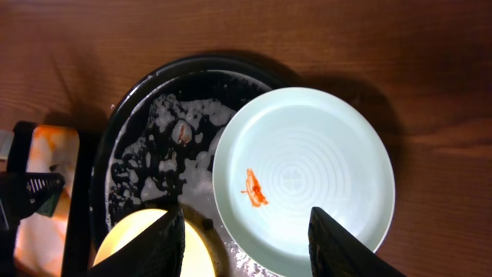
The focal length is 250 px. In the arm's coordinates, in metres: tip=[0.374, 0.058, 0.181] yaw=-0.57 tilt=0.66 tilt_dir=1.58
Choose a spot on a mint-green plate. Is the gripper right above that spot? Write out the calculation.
Mint-green plate: at (307, 177)
Where the gripper would land: (311, 189)
Gap right in the picture ≈ -0.003 m
Gap up in the picture ≈ 0.012 m
Picture right, in the arm's axes = (cos(yaw), sin(yaw)) = (cos(-0.57), sin(-0.57)) = (0.842, -0.540)
Picture up, in the arm's axes = (-sin(yaw), cos(yaw)) = (0.540, 0.842)
Move = gap right × picture right + gap up × picture up = -0.003 × (0.842, -0.540) + 0.012 × (0.540, 0.842) = (0.004, 0.012) m
New position = tip + move = (0.374, 0.058) + (0.004, 0.012) = (0.378, 0.070) m
Distance to move = √(0.004² + 0.012²) = 0.013 m
Lined up (within 0.02 m)? 0.013 < 0.02, so yes
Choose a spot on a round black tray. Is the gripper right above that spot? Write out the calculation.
Round black tray: at (108, 155)
Where the gripper would land: (311, 189)
Gap right in the picture ≈ -0.304 m
Gap up in the picture ≈ 0.039 m
Picture right, in the arm's axes = (cos(yaw), sin(yaw)) = (cos(-0.57), sin(-0.57)) = (0.842, -0.540)
Picture up, in the arm's axes = (-sin(yaw), cos(yaw)) = (0.540, 0.842)
Move = gap right × picture right + gap up × picture up = -0.304 × (0.842, -0.540) + 0.039 × (0.540, 0.842) = (-0.235, 0.197) m
New position = tip + move = (0.374, 0.058) + (-0.235, 0.197) = (0.139, 0.255) m
Distance to move = √((-0.235)² + 0.197²) = 0.307 m
Lined up (within 0.02 m)? 0.307 ≥ 0.02, so no
